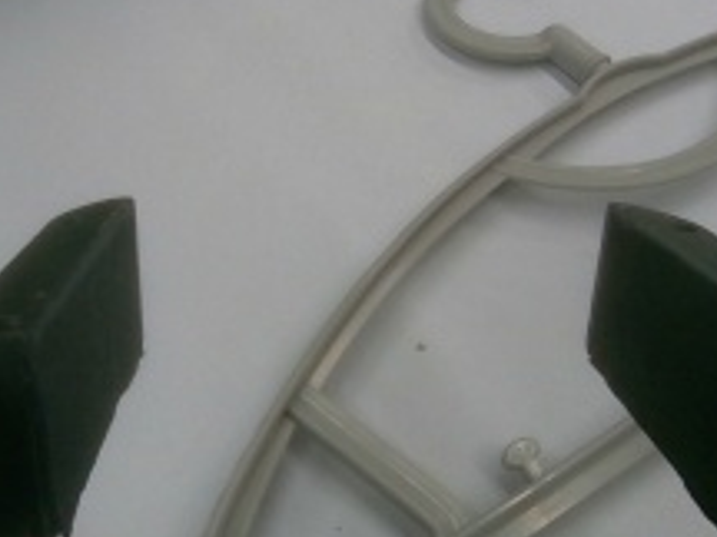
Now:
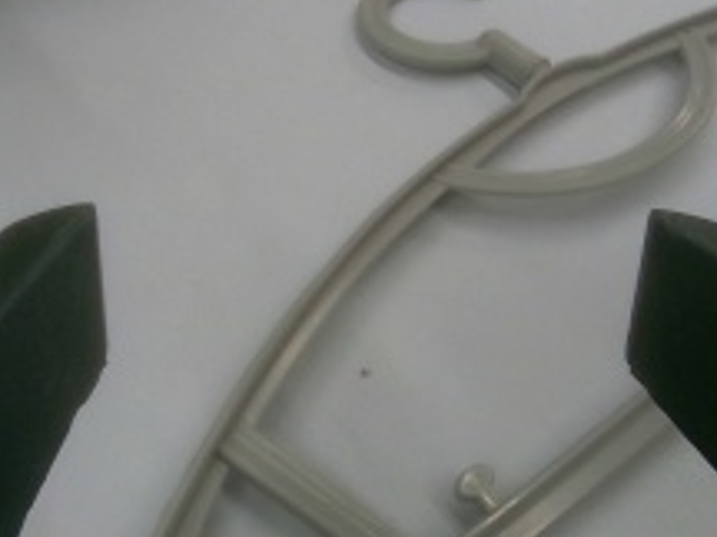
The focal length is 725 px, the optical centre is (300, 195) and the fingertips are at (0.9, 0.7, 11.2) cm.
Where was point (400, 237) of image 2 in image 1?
[459, 222]
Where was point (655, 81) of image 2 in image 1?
[715, 82]
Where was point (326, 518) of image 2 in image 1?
[384, 476]
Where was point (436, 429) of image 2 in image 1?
[486, 403]
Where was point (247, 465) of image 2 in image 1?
[313, 424]
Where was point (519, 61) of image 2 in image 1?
[581, 57]
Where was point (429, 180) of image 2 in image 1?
[489, 170]
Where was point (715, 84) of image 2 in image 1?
out of view
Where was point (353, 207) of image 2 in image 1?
[415, 191]
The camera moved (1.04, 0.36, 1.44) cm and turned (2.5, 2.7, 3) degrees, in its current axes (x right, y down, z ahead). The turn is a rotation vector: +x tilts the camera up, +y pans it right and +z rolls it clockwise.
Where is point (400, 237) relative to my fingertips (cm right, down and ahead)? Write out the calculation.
In image 1: (459, 222)
Lens distortion: small
With the camera's turn undone = (459, 222) rotated by (-2.5, -2.7, -3) degrees = (426, 246)
Disparity in x = 426 − 400 = 26 px
Pixels from centre = 426 − 300 = 126 px
Depth = (focal length × move right − pixels from centre × move ahead) / disparity = (725 × 1.04 − 126 × 1.44) / 26 = (754 − 181.44) / 26 = 572.56 / 26 = 22.0 cm
Right of the camera = (x − centre x) × depth / focal length = (400 − 300) × 22.0 / 725 = 3.0 cm
Down from the camera = (y − centre y) × depth / focal length = (237 − 195) × 22.0 / 725 = 1.3 cm
Offset = (right, down, depth) − fingertips = (3.0, 1.3, 22.0) − (0.9, 0.7, 11.2) = (2.1, 0.6, 10.8) cm
Would closing now pinch that exact spot? no
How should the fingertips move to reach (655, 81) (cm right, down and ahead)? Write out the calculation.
In image 1: (715, 82)
Lens distortion: small
With the camera's turn undone = (715, 82) rotated by (-2.5, -2.7, -3) degrees = (663, 97)
Disparity in y = 97 − 81 = 16 px
Pixels from centre = 97 − 195 = -98 px
Depth = (focal length × move down − pixels from centre × move ahead) / disparity = (725 × 0.36 − (-98) × 1.44) / 16 = (261 − (-141.12)) / 16 = 402.12 / 16 = 25.1 cm
Right of the camera = (x − centre x) × depth / focal length = (655 − 300) × 25.1 / 725 = 12.3 cm
Down from the camera = (y − centre y) × depth / focal length = (81 − 195) × 25.1 / 725 = -3.9 cm
Offset = (right, down, depth) − fingertips = (12.3, -3.9, 25.1) − (0.9, 0.7, 11.2) = (11.4, -4.6, 13.9) cm
Would closing now pinch that exact spot? no
